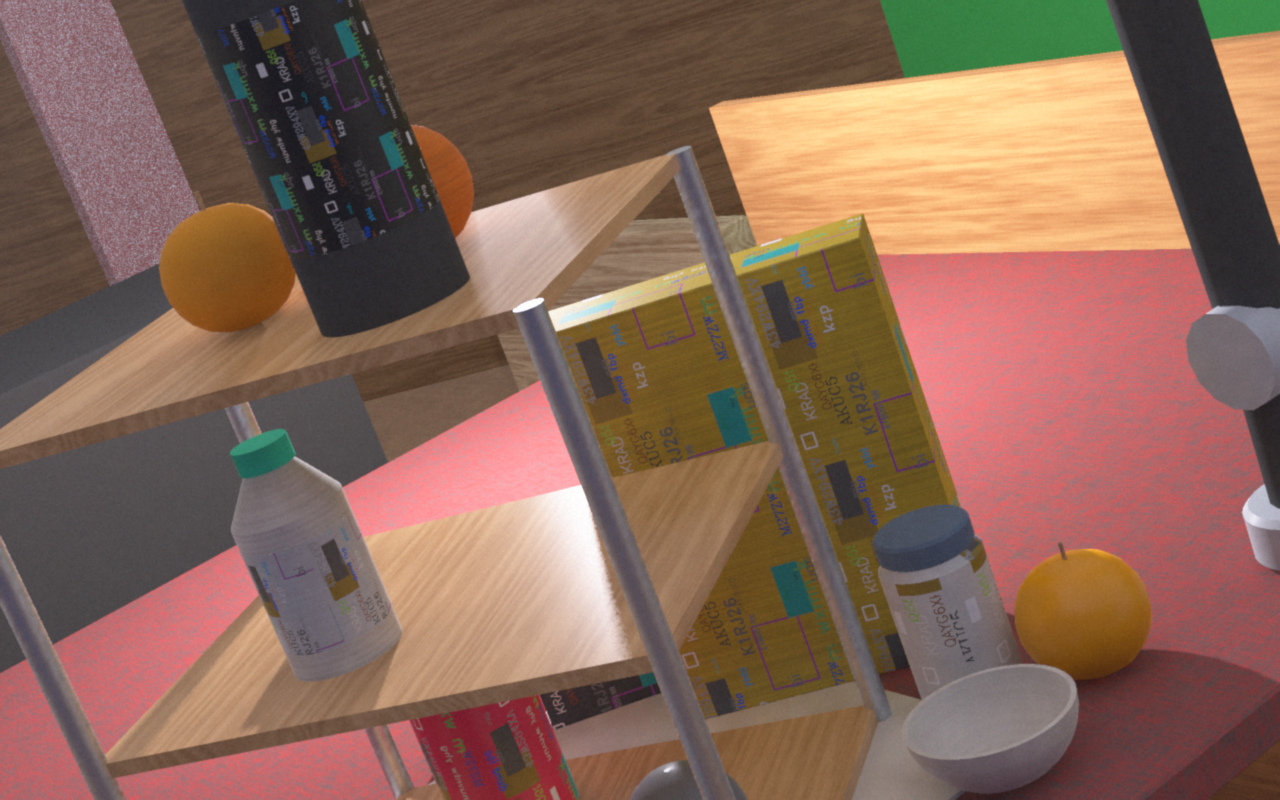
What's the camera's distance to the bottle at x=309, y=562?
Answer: Approximately 1042 mm
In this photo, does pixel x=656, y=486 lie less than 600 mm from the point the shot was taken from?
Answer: No
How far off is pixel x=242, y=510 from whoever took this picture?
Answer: Approximately 1049 mm
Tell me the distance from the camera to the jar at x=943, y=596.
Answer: Approximately 1147 mm
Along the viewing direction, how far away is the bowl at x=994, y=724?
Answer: Approximately 1133 mm
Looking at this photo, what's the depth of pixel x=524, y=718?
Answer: Approximately 1184 mm
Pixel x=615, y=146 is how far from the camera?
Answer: Approximately 4640 mm
